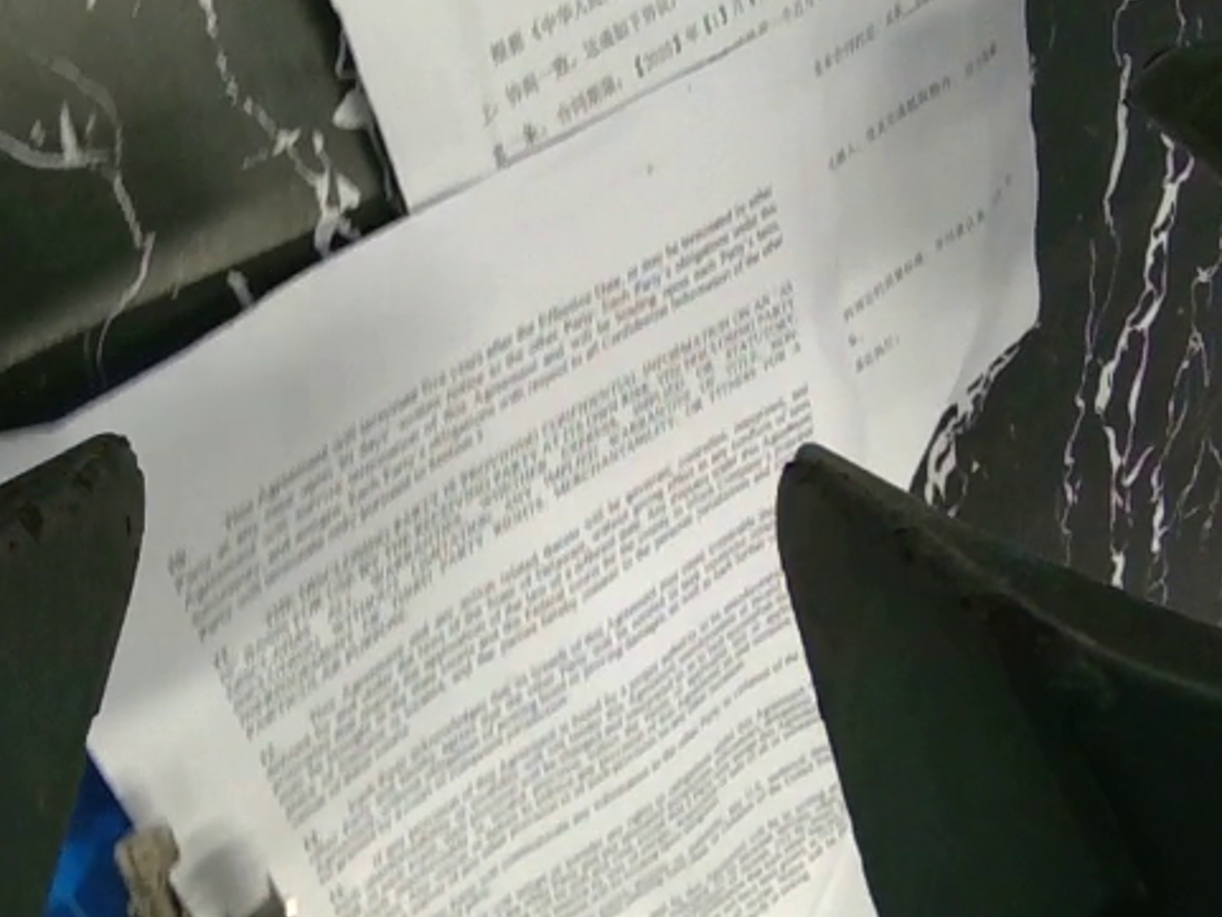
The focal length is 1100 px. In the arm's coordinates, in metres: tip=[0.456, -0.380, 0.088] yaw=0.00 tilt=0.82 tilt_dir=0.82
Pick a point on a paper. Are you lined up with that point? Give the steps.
Paper: pixel (458, 694)
Going straight down, the gripper lands at: (262, 339)
Gap right in the picture ≈ 0.048 m
Gap up in the picture ≈ -0.099 m
Picture right, in the arm's axes = (cos(yaw), sin(yaw)) = (cos(0.00), sin(0.00)) = (1.000, 0.000)
Picture up, in the arm's axes = (-sin(yaw), cos(yaw)) = (0.000, 1.000)
Move = gap right × picture right + gap up × picture up = 0.048 × (1.000, 0.000) + (-0.099) × (0.000, 1.000) = (0.048, -0.099) m
Target = tip + move = (0.456, -0.380) + (0.048, -0.099) = (0.504, -0.479) m
Distance to move = √(0.048² + (-0.099)²) = 0.110 m
Lined up (within 0.02 m)? 0.110 ≥ 0.02, so no
